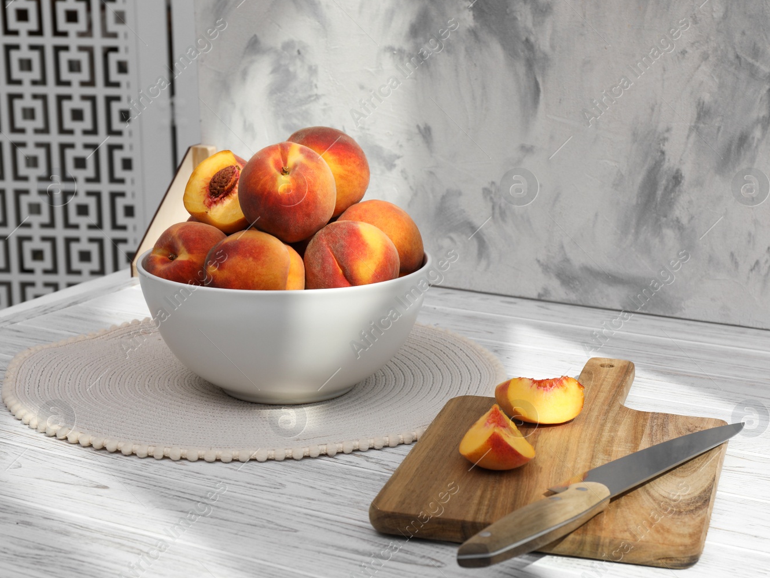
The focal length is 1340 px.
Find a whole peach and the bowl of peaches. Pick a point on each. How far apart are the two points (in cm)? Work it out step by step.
Whole peach: pixel (287, 191), depth ≈ 99.2 cm
Bowl of peaches: pixel (287, 271), depth ≈ 99.5 cm
Difference in the image plane ≈ 5.9 cm
Depth difference = 99.5 - 99.2 = 0.3 cm
Straight-line distance = √(difference in the image plane² + depth difference²) = √(5.9² + 0.3²) = 5.9 cm
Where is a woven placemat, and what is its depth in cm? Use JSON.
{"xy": [217, 419], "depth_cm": 103.7}
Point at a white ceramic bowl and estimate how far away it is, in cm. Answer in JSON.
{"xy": [284, 333], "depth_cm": 99.5}
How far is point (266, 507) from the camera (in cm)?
91.7
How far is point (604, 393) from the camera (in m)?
1.062
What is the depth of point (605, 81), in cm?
135.2
